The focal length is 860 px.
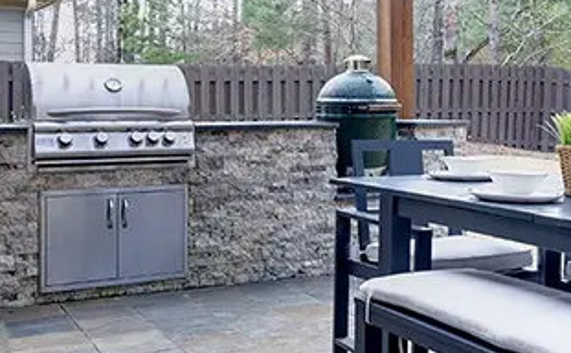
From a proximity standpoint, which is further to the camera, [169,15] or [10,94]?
[169,15]

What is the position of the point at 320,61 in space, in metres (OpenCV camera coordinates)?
(0.54, -1.75, 13.27)

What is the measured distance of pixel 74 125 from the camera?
4590mm

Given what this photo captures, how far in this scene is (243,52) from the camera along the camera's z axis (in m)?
13.0

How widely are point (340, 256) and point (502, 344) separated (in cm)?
158

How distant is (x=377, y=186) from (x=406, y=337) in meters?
0.63

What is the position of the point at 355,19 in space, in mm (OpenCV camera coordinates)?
(1052, -2348, 13025)

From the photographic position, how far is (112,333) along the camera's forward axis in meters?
4.08

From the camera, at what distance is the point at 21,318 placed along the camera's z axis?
438cm

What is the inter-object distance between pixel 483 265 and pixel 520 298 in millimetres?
856

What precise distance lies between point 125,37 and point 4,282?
860cm

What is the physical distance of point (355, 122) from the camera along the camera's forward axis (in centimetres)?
545

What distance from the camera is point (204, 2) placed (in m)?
13.0

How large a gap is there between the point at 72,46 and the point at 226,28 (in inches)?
94.7

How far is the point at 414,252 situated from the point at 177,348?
4.16 feet

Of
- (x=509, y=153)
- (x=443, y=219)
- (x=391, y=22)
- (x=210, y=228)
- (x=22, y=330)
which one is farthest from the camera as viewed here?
(x=509, y=153)

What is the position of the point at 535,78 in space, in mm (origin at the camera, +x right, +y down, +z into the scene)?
(3035, -1195, 10403)

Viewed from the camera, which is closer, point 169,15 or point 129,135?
point 129,135

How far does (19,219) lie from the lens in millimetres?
4623

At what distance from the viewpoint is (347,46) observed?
13108mm

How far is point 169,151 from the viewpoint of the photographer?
15.9 feet

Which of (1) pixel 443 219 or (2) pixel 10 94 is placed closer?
(1) pixel 443 219

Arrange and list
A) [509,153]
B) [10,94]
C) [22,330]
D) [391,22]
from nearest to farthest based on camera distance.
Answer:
1. [22,330]
2. [391,22]
3. [10,94]
4. [509,153]
